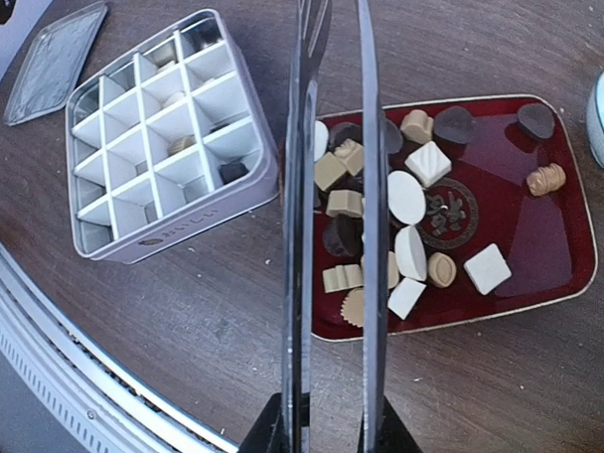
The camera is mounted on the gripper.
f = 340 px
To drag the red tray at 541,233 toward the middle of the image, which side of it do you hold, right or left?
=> left
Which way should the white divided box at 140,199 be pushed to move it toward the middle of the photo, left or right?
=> right
